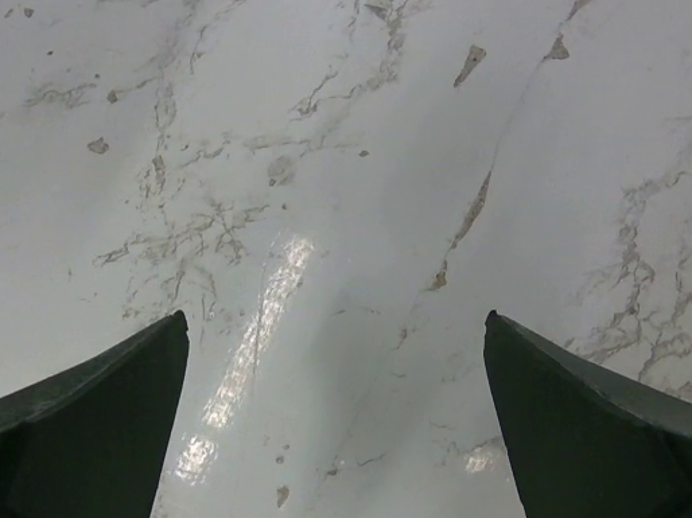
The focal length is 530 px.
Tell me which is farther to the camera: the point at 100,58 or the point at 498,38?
the point at 100,58

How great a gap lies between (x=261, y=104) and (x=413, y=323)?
0.392 ft

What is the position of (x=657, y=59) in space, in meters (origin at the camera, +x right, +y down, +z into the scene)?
(0.127, -0.081, 0.213)

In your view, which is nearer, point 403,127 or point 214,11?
point 403,127

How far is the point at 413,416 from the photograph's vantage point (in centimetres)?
21.2

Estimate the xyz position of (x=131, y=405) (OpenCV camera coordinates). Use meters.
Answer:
(-0.045, 0.031, 0.110)

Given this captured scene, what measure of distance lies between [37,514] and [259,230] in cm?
16.3

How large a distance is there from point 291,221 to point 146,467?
13.0cm

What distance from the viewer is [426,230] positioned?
0.220 m

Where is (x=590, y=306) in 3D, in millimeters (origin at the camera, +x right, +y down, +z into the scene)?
(96, 18, 206)

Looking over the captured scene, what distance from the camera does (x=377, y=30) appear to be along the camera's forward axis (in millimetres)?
234

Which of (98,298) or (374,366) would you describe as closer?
(374,366)

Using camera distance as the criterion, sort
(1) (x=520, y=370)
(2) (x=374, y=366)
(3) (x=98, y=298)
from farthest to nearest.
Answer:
(3) (x=98, y=298), (2) (x=374, y=366), (1) (x=520, y=370)

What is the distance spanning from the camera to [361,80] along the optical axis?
23.2 centimetres

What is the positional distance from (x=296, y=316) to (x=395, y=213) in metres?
0.061

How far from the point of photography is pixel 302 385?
0.724 feet

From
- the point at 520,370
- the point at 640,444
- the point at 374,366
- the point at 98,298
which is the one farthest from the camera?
the point at 98,298

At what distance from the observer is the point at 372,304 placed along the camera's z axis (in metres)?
0.220

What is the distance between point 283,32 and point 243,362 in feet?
0.493

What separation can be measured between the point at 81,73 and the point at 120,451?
21.7cm

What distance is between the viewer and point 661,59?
0.213 m

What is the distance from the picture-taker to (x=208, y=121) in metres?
0.242

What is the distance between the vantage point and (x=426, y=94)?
8.93 inches
